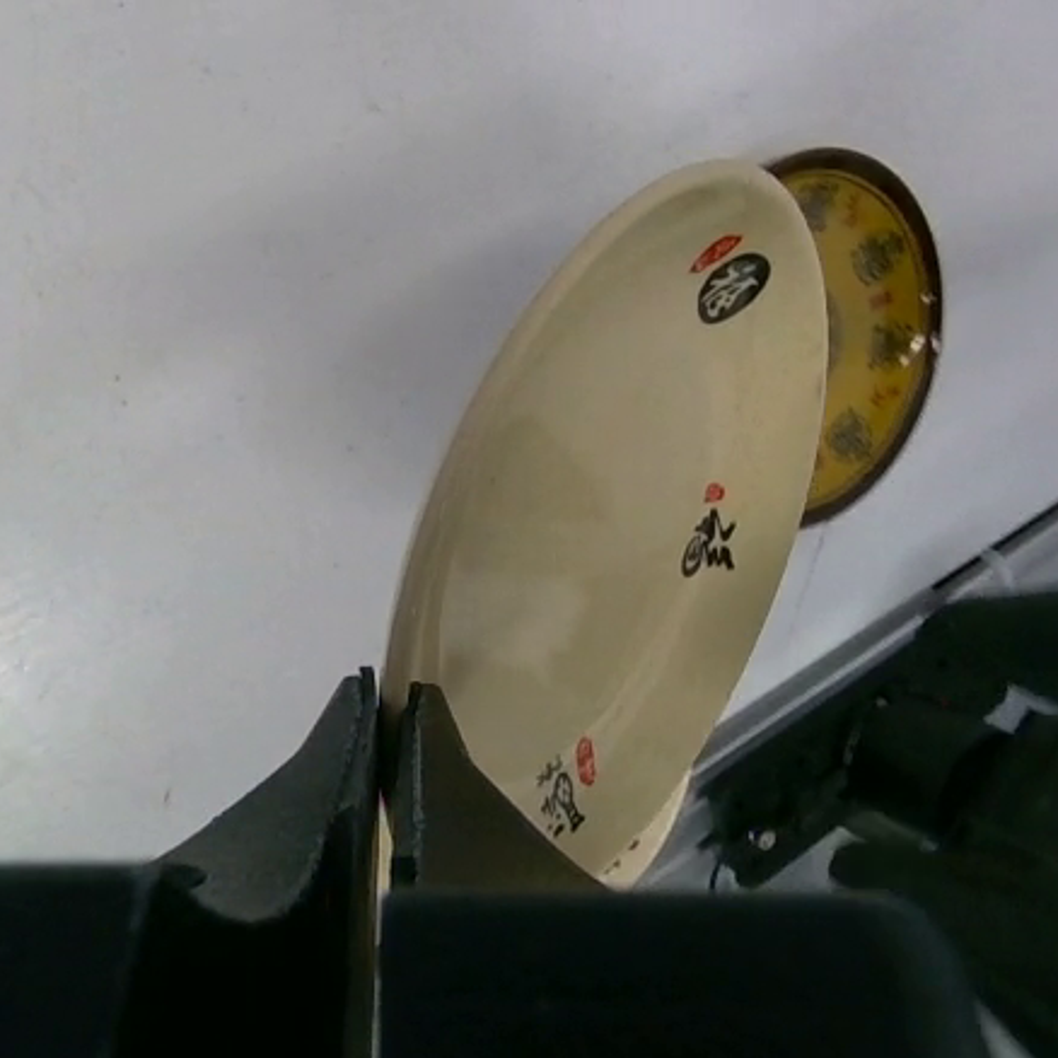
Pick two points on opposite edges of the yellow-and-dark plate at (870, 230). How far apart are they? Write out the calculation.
Physical size ≈ 13.7 cm
Opposite edges: (849, 151), (880, 476)
Size in pixels = √((880 − 849)² + (476 − 151)²) = 326 px
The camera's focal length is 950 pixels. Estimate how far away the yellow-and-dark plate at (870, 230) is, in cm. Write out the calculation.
Distance from the camera = focal length × physical size ÷ size in pixels = 950 × 13.7 ÷ 326 = 39.9 cm
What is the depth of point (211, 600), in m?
0.319
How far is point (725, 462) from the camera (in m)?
0.225
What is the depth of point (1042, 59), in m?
0.420
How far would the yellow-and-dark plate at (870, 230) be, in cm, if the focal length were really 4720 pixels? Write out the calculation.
Distance from the camera = focal length × physical size ÷ size in pixels = 4720 × 13.7 ÷ 326 = 198.4 cm
